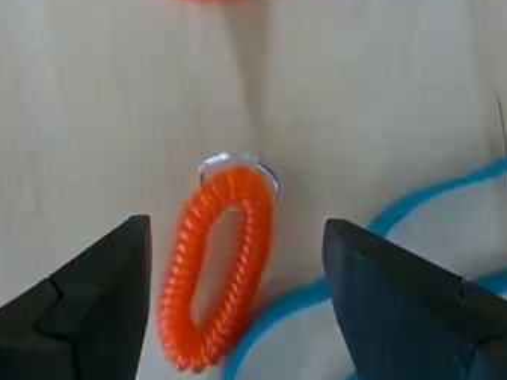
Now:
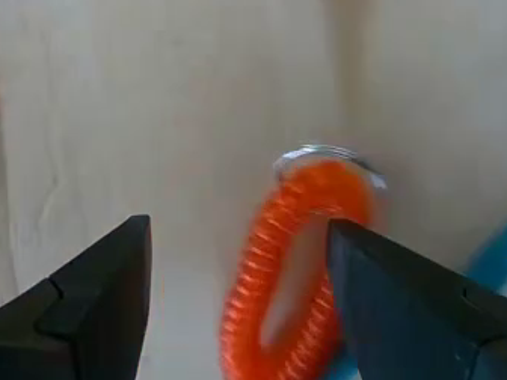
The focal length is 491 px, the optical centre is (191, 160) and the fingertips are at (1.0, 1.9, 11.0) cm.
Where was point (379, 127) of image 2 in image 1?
[276, 138]
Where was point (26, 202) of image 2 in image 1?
out of view
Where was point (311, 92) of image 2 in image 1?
[224, 113]
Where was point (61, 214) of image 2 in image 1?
[27, 218]
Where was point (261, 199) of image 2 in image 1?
[188, 197]
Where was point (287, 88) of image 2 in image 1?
[205, 109]
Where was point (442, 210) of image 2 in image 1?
[326, 201]
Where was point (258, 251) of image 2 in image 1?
[187, 239]
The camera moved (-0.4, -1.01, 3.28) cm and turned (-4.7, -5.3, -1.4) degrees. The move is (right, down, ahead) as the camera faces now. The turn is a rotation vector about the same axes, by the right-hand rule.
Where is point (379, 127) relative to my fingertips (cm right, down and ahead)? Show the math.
Match in image 1: (276, 138)
Lens distortion: small
Without the rotation = (276, 138) rotated by (4.7, 5.3, 1.4) degrees = (326, 99)
Shift in x = 326 − 379 = -53 px
Pixels from centre = 326 − 191 = 135 px
Depth = (focal length × move right − pixels from centre × move ahead) ÷ shift = (491 × (-0.4) − 135 × 3.28) ÷ (-53) = (-196.4 − 442.8) ÷ (-53) = -639.2 ÷ (-53) = 12.1 cm
Right of the camera = (x − centre x) × depth ÷ focal length = (379 − 191) × 12.1 ÷ 491 = 4.6 cm
Down from the camera = (y − centre y) × depth ÷ focal length = (127 − 160) × 12.1 ÷ 491 = -0.8 cm
From the fingertips = (right, down, depth) − fingertips = (4.6, -0.8, 12.1) − (1.0, 1.9, 11.0) = (3.6, -2.7, 1.1) cm
Between the fingers? no
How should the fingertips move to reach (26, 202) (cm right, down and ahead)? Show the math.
Match in image 1: out of view, so can't triangulate
Depth by eye ≈ 13.0 cm
Right of the camera = (x − centre x) × depth ÷ focal length = (26 − 191) × 13.0 ÷ 491 = -4.4 cm
Down from the camera = (y − centre y) × depth ÷ focal length = (202 − 160) × 13.0 ÷ 491 = 1.1 cm
From the fingertips = (right, down, depth) − fingertips = (-4.4, 1.1, 13.0) − (1.0, 1.9, 11.0) = (-5.4, -0.8, 2.0) cm
Between the fingers? no
